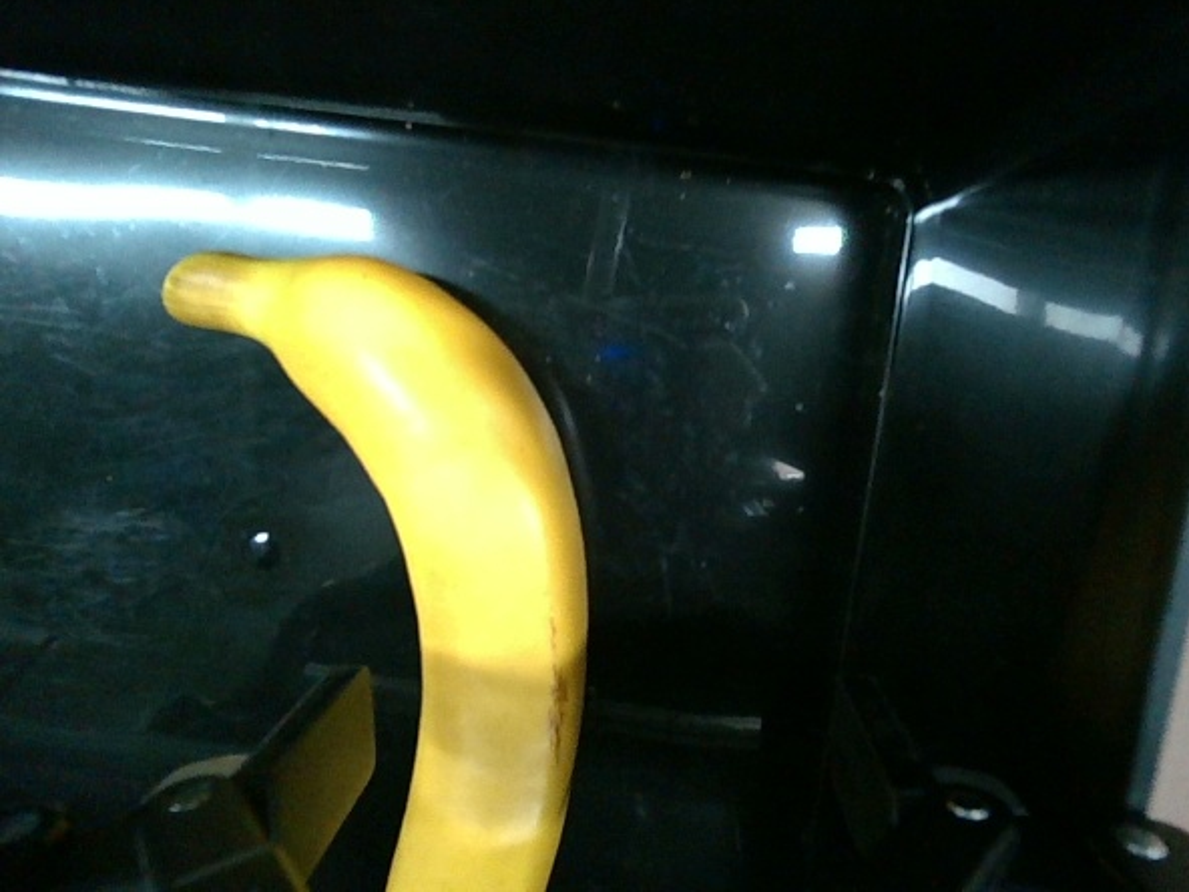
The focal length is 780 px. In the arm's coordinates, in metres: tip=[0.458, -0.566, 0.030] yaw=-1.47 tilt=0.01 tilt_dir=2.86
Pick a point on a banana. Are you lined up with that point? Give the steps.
Banana: pixel (422, 388)
Where the gripper would land: (608, 653)
Error right in the image ≈ -0.033 m
Error up in the image ≈ 0.070 m
Image right, in the arm's axes = (cos(yaw), sin(yaw)) = (cos(-1.47), sin(-1.47)) = (0.101, -0.995)
Image up, in the arm's axes = (-sin(yaw), cos(yaw)) = (0.995, 0.101)
Move = error right × image right + error up × image up = -0.033 × (0.101, -0.995) + 0.070 × (0.995, 0.101) = (0.066, 0.040) m
Goal = tip + move = (0.458, -0.566) + (0.066, 0.040) = (0.524, -0.526) m
Distance to move = √(0.066² + 0.040²) = 0.077 m
Lined up (within 0.02 m)? 0.077 ≥ 0.02, so no
